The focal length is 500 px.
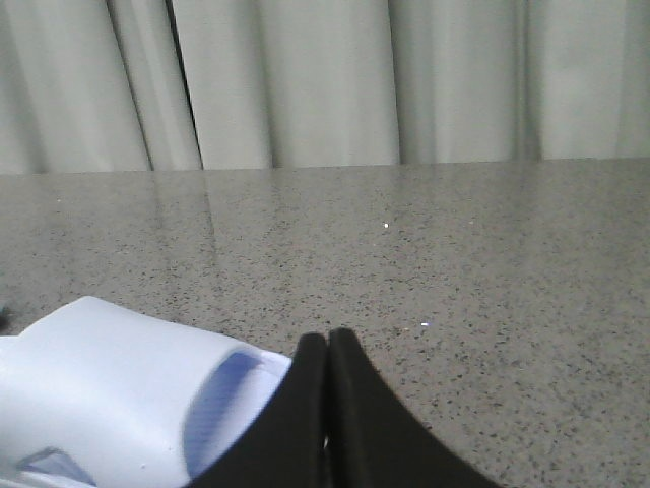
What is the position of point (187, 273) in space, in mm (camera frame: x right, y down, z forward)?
(-108, 31, 381)

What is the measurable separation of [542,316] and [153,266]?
0.937ft

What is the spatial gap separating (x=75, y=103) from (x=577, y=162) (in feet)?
2.097

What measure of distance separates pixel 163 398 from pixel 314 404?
0.410 ft

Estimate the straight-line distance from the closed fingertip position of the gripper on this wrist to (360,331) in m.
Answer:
0.177

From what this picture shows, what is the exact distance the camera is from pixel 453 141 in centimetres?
60.9

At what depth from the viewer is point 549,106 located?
58.4cm

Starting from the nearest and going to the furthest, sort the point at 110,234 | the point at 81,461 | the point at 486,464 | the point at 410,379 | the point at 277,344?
the point at 81,461
the point at 486,464
the point at 410,379
the point at 277,344
the point at 110,234

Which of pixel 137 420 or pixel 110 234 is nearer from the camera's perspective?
pixel 137 420

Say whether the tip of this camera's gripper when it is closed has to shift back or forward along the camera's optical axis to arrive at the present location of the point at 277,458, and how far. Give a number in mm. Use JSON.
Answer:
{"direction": "back", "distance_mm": 50}

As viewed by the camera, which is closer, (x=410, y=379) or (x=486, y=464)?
(x=486, y=464)

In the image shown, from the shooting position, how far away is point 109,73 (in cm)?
64.6

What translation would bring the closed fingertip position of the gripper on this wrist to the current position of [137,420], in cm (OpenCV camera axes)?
(-6.9, 3.5, 6.2)

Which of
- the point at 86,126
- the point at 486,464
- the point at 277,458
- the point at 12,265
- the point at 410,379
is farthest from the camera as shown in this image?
the point at 86,126

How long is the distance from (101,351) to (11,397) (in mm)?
33

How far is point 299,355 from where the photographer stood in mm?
100

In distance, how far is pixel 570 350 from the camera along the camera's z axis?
263 millimetres

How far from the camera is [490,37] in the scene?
1.841ft

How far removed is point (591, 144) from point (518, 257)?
0.993 ft

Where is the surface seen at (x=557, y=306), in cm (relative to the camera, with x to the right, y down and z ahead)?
(13.7, 4.4, 30.1)

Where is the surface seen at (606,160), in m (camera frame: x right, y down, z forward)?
(0.318, -0.084, 0.574)

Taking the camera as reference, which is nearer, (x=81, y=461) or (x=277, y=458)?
(x=277, y=458)

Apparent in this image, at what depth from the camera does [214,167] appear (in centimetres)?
67.0

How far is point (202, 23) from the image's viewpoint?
0.599 metres

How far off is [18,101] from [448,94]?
58.1 centimetres

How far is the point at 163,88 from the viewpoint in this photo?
0.640m

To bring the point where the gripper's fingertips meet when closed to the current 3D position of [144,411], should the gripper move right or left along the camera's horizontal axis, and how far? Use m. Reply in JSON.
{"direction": "left", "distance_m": 0.068}
